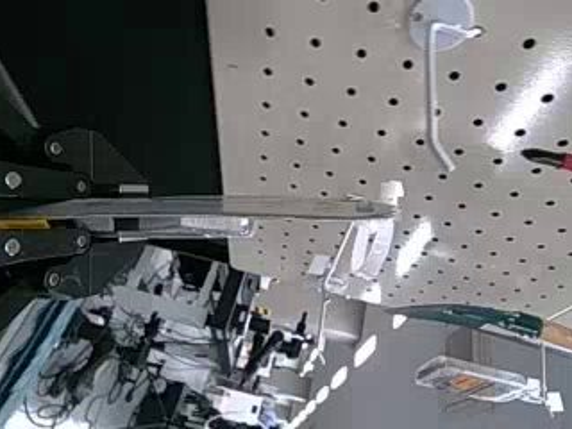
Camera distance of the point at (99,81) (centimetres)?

39.0 centimetres

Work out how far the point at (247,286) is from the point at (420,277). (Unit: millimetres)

2115 millimetres

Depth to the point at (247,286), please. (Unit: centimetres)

247.7 centimetres

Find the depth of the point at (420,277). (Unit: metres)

0.436 metres

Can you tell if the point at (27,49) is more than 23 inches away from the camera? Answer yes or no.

no

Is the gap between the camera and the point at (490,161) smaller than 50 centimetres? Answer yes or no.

yes

